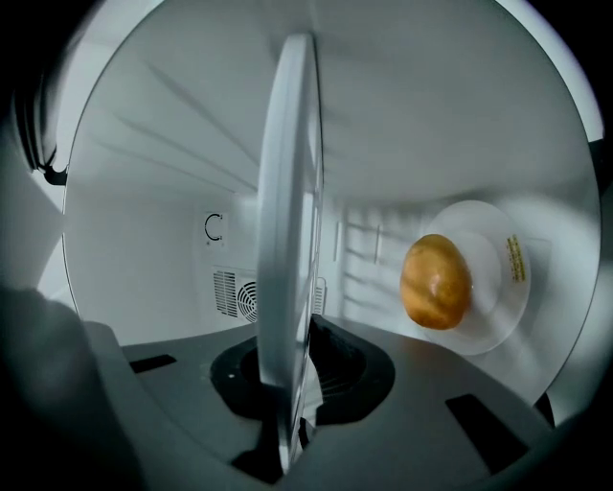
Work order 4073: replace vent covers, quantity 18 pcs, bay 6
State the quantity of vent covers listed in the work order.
18 pcs
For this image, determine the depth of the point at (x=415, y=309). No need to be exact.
Roughly 109 mm.
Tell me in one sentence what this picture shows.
A fisheye view shows a pale, box-like interior split by an upright white panel, with a rounded yellow-orange fruit and a white plate on the right side.
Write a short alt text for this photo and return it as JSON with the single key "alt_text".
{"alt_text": "Wide-angle view into a white compartment with an upright divider and a yellow-orange fruit on a white plate"}
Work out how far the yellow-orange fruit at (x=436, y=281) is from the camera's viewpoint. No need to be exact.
Roughly 96 mm.
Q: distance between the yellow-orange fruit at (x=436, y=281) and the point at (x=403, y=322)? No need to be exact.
Roughly 140 mm.
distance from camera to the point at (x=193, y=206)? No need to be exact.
Roughly 218 mm.
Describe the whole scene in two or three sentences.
The camera looks into a white, appliance-like interior, with a tall white panel standing upright near the middle. To the left of the panel, the back wall has vent slots and a small round fitting, while to the right a yellow-orange fruit sits by a white plate with yellowish markings. Grey and black parts of the gripper fill the bottom of the view, and the corners are dark.
